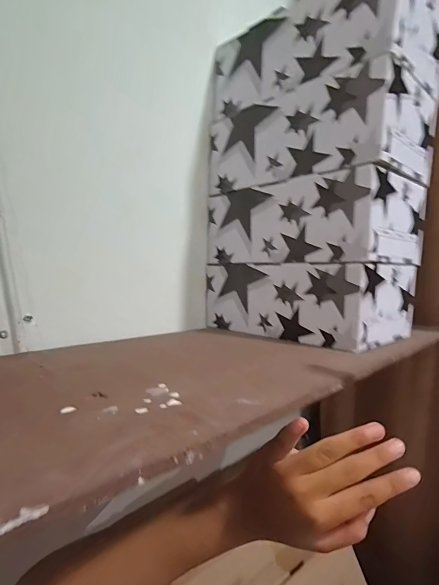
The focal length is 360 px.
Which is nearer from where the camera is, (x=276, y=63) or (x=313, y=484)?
(x=313, y=484)

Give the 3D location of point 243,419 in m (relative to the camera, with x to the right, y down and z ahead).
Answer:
(0.015, 0.078, 0.211)

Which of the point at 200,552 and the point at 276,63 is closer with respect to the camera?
the point at 200,552

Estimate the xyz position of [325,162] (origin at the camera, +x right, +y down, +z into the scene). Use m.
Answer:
(0.124, -0.146, 0.428)

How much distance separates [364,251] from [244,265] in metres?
0.19

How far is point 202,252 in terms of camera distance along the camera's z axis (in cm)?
58.5

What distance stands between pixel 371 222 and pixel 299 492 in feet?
0.93

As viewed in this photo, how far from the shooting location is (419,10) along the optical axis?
40.7 centimetres

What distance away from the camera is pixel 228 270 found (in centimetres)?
55.4

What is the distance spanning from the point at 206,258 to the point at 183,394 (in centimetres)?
34.9

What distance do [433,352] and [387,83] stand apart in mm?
404

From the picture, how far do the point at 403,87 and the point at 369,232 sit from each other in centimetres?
15.9

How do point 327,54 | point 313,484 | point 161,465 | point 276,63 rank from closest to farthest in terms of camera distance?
point 161,465
point 313,484
point 327,54
point 276,63

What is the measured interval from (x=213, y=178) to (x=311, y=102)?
185 mm

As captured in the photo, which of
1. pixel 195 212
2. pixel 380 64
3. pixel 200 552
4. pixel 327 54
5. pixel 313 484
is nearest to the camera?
pixel 313 484

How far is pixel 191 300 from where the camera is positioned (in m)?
0.59

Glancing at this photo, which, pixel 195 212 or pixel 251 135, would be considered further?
pixel 195 212

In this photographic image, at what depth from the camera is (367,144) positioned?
38.9cm

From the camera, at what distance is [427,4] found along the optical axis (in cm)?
42.0

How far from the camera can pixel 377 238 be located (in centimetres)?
39.4

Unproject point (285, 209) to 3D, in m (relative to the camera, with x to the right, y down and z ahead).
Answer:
(0.086, -0.102, 0.469)

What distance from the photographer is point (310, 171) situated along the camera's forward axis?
441 millimetres

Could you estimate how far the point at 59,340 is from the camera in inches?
17.43
